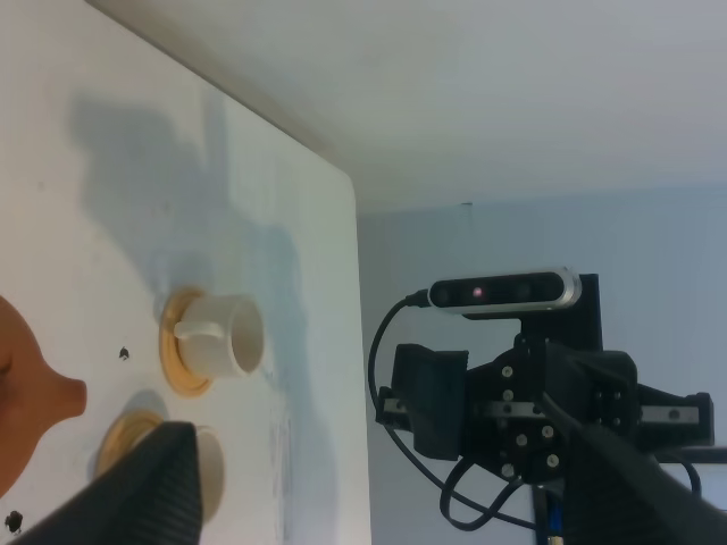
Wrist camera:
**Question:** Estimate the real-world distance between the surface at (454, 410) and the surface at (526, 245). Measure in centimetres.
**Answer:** 74.8 cm.

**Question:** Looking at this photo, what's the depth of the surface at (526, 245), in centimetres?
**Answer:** 101.7 cm.

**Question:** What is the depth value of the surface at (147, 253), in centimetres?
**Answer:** 41.1 cm.

